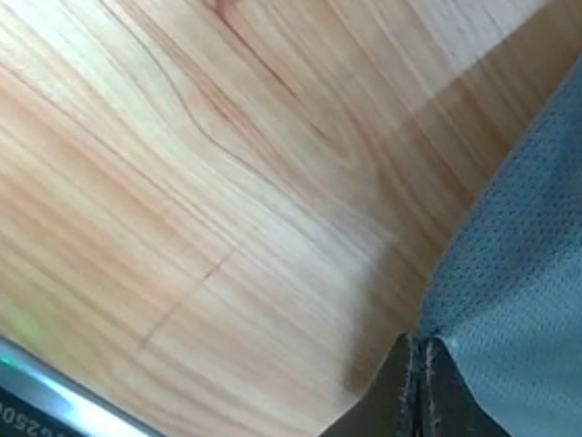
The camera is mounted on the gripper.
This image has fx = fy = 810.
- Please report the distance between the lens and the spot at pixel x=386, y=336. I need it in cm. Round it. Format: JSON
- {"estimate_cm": 18}
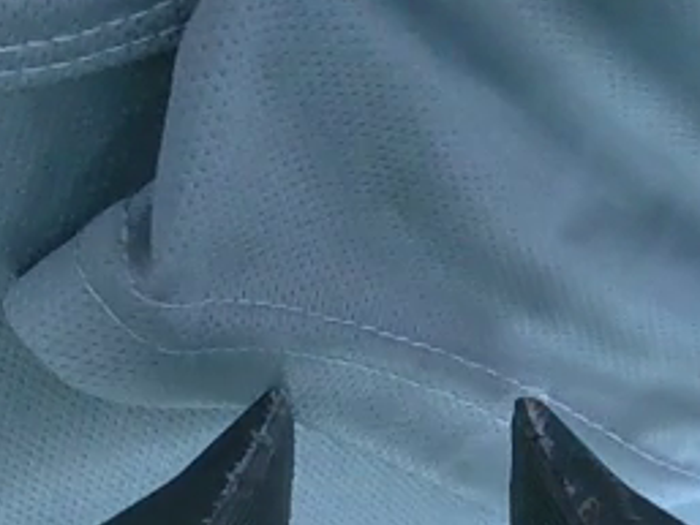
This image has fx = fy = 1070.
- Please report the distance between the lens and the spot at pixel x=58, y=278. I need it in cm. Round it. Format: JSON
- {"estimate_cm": 13}
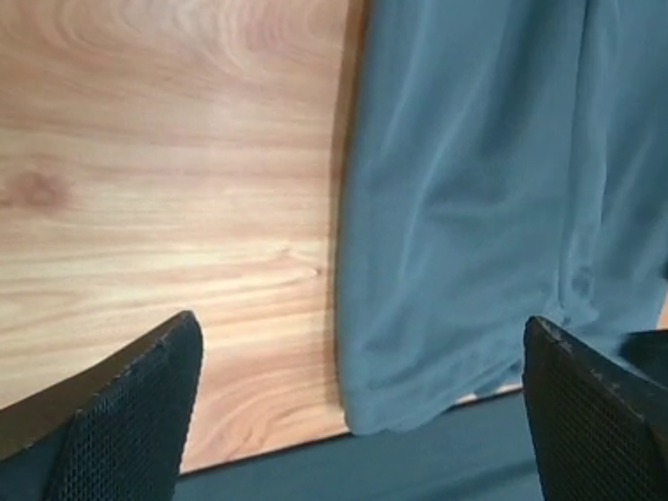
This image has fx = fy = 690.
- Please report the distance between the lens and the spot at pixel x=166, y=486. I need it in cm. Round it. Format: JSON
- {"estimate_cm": 12}
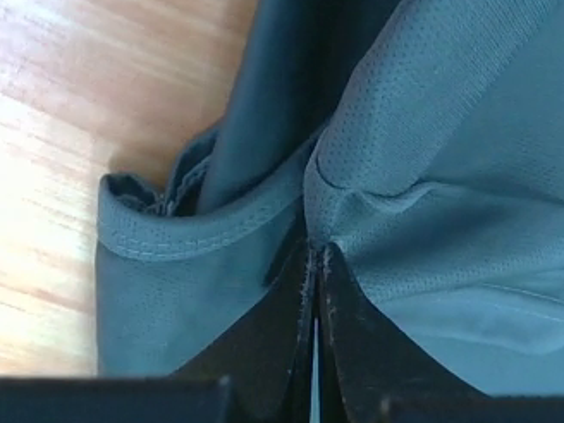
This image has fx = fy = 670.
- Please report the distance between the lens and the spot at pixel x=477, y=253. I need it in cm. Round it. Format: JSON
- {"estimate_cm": 19}
